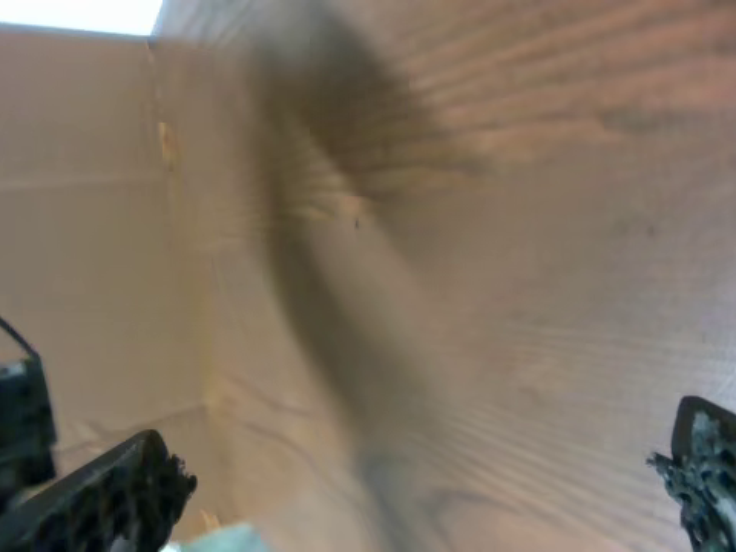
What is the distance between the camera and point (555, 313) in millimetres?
218

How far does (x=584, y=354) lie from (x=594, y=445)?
0.041 metres

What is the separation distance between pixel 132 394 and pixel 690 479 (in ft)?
2.754

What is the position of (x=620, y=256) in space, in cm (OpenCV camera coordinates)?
(9.8, -0.7, 18.7)

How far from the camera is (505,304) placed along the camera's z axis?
244mm

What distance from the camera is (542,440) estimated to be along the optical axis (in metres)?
0.238

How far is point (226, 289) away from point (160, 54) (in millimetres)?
371

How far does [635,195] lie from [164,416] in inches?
31.79

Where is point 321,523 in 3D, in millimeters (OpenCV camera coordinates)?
(-48, 259, 523)

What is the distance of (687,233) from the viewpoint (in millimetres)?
164

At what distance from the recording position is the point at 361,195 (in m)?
0.341

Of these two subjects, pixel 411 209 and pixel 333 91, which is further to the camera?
pixel 333 91

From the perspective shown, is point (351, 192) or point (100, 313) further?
point (100, 313)

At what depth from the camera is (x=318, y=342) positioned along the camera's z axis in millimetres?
445

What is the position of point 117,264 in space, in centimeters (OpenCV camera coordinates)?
(-37.6, -1.8, 77.6)

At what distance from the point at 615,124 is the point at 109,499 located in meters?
0.190

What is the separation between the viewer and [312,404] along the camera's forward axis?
0.485 m

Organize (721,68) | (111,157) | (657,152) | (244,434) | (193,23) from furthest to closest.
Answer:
(111,157) → (244,434) → (193,23) → (657,152) → (721,68)

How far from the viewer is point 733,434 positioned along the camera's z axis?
0.072 m

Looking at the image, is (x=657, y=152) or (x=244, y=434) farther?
(x=244, y=434)

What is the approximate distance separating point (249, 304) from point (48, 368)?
36.5cm

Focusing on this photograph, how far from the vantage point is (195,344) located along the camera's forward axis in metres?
0.830

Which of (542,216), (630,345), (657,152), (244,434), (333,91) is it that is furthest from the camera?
(244,434)
